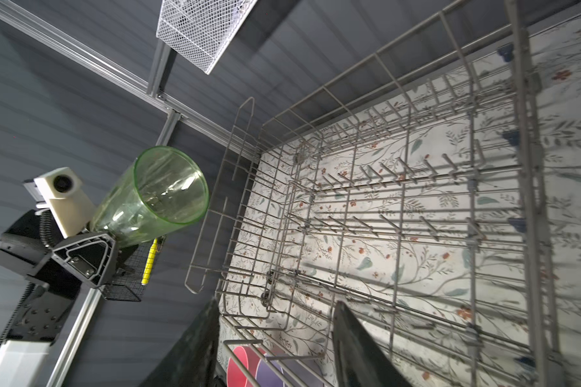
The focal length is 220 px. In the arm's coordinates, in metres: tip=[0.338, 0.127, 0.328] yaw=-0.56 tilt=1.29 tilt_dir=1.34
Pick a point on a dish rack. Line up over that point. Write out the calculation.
Dish rack: pixel (389, 214)
Spot straight below the gripper: (472, 352)
Error right in the image ≈ -0.045 m
Error up in the image ≈ 0.201 m
Image right, in the arm's axes = (cos(yaw), sin(yaw)) = (cos(-0.56), sin(-0.56)) = (0.847, -0.531)
Image up, in the arm's axes = (-sin(yaw), cos(yaw)) = (0.531, 0.847)
Move = error right × image right + error up × image up = -0.045 × (0.847, -0.531) + 0.201 × (0.531, 0.847) = (0.069, 0.194) m
New position = tip + move = (0.338, 0.127) + (0.069, 0.194) = (0.407, 0.321) m
Length of the move = √(0.069² + 0.194²) = 0.206 m
Lined up before the move (within 0.02 m)? 0.206 ≥ 0.02, so no
